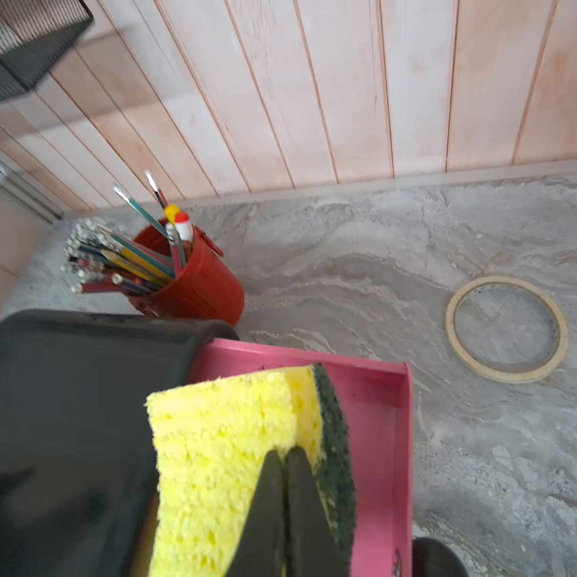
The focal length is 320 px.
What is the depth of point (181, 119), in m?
0.46
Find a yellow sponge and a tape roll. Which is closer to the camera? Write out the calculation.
Yellow sponge: pixel (217, 423), depth ≈ 9.7 cm
Tape roll: pixel (499, 375), depth ≈ 27.1 cm
Compare the depths: 9.7 < 27.1
Closer: yellow sponge
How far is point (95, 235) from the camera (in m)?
0.27
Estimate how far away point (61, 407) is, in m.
0.19
